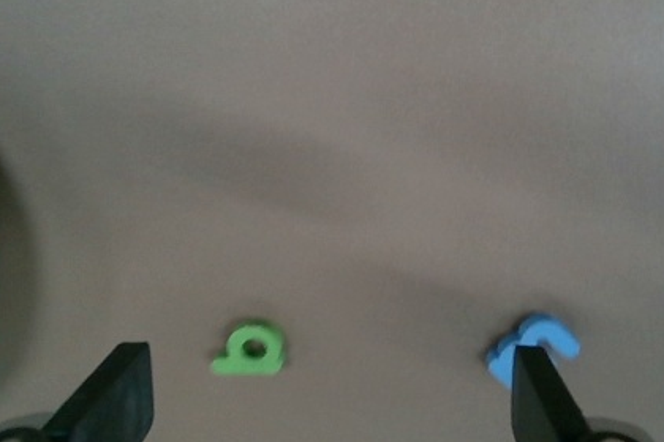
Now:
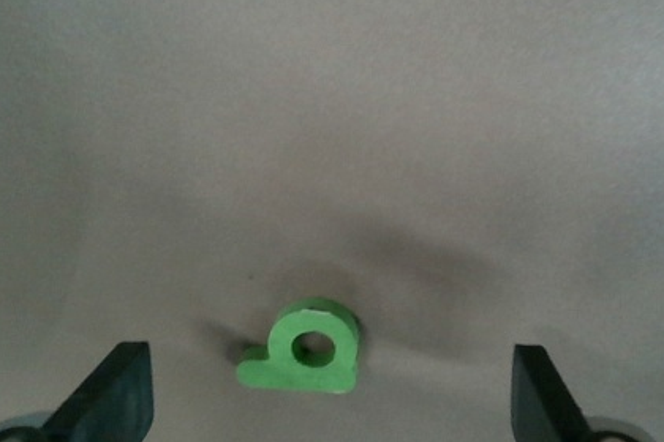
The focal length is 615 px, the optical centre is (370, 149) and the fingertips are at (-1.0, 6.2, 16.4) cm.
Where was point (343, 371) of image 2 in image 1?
[273, 360]
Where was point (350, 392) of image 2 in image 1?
[278, 373]
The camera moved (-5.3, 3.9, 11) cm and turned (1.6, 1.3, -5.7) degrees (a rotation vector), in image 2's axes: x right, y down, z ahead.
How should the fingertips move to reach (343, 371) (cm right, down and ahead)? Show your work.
Match in image 1: (273, 360)
Lens distortion: small
Corrected for the turn = (273, 360) rotated by (-1.6, -1.3, 5.7) degrees = (236, 369)
Parallax in x = 236 − 343 = -107 px
Pixels from centre = 236 − 370 = -134 px
Depth = (focal length × move right − pixels from centre × move ahead) / parallax = (615 × (-5.3) − (-134) × 11) / (-107) = (-3259.5 − (-1474)) / (-107) = -1785.5 / (-107) = 16.7 cm
Right of the camera = (x − centre x) × depth / focal length = (343 − 370) × 16.7 / 615 = -0.7 cm
Down from the camera = (y − centre y) × depth / focal length = (371 − 149) × 16.7 / 615 = 6.0 cm
From the fingertips = (right, down, depth) − fingertips = (-0.7, 6.0, 16.7) − (-1.0, 6.2, 16.4) = (0.3, -0.2, 0.3) cm
Between the fingers? yes
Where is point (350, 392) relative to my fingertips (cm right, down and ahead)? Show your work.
Match in image 1: (278, 373)
Lens distortion: small
Corrected for the turn = (278, 373) rotated by (-1.6, -1.3, 5.7) degrees = (240, 382)
Parallax in x = 240 − 350 = -110 px
Pixels from centre = 240 − 370 = -130 px
Depth = (focal length × move right − pixels from centre × move ahead) / parallax = (615 × (-5.3) − (-130) × 11) / (-110) = (-3259.5 − (-1430)) / (-110) = -1829.5 / (-110) = 16.6 cm
Right of the camera = (x − centre x) × depth / focal length = (350 − 370) × 16.6 / 615 = -0.5 cm
Down from the camera = (y − centre y) × depth / focal length = (392 − 149) × 16.6 / 615 = 6.6 cm
From the fingertips = (right, down, depth) − fingertips = (-0.5, 6.6, 16.6) − (-1.0, 6.2, 16.4) = (0.5, 0.4, 0.2) cm
Between the fingers? yes
